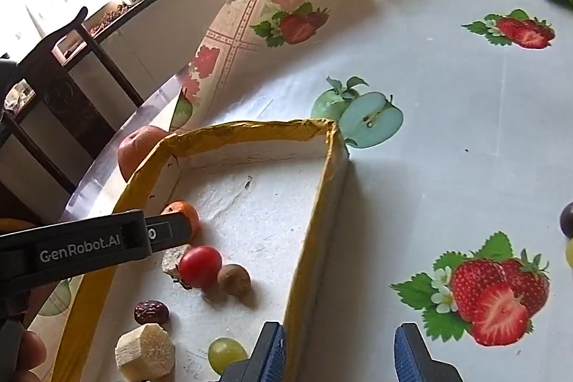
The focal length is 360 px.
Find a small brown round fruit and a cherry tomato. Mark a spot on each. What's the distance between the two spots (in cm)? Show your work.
Small brown round fruit: pixel (232, 276), depth ~ 23.4 cm
Cherry tomato: pixel (199, 266), depth ~ 24.1 cm
Gap in the image plane ~ 2.7 cm
Depth gap = 24.1 - 23.4 = 0.7 cm
Straight-line distance = sqrt(gap in the image plane**2 + depth gap**2) = sqrt(2.7**2 + 0.7**2) = 2.8 cm
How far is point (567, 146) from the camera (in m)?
0.225
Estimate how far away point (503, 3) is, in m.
0.295
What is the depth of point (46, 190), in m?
0.876
